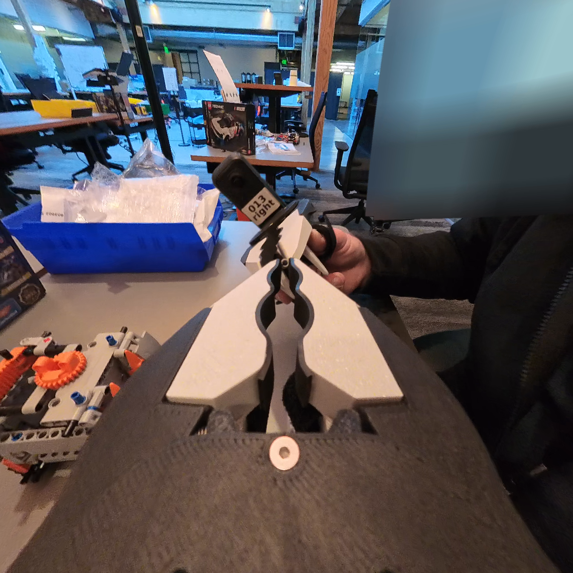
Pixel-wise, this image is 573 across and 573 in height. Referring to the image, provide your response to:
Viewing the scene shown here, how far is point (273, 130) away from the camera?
7.942 feet

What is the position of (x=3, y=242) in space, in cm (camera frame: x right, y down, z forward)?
(-37.3, -5.8, 31.7)

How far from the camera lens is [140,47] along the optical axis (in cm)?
105.7

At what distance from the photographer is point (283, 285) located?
0.505ft

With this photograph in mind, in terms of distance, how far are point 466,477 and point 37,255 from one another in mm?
572

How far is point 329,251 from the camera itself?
0.799 ft

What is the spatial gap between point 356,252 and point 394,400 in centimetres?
25.8

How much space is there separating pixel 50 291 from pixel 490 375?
606 mm

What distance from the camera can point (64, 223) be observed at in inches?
14.07

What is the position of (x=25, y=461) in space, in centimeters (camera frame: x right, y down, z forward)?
(-19.9, 13.4, 18.4)

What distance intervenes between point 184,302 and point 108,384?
205mm

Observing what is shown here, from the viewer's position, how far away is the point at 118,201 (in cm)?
41.4

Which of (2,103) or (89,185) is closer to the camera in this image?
(89,185)

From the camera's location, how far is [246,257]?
0.782 ft

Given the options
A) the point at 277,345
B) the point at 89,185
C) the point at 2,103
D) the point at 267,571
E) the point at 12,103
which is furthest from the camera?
the point at 12,103

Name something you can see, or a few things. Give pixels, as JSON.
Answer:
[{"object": "tiny bush", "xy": [284, 262]}]

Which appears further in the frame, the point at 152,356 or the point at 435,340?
the point at 435,340

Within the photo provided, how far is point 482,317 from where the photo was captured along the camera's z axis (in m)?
0.257
